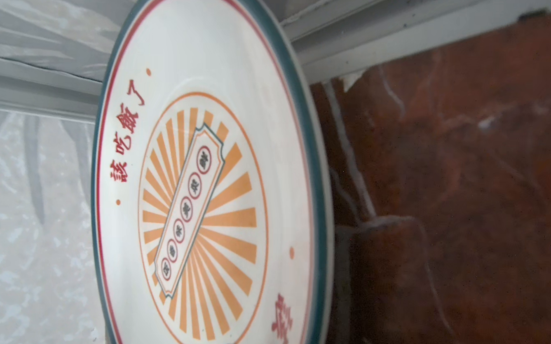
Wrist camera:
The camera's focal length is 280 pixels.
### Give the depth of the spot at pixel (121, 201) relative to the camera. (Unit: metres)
0.181 m from the camera.

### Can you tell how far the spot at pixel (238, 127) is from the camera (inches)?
The camera is 4.2 in from the spot at pixel (238, 127).

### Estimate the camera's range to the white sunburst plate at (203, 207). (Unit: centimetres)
Close to 12.8 cm.

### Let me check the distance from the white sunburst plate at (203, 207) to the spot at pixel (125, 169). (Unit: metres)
Roughly 0.081 m in a straight line.

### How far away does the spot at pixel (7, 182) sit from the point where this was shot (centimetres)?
Estimated at 25.1 cm.

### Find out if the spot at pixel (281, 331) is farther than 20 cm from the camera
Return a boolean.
false

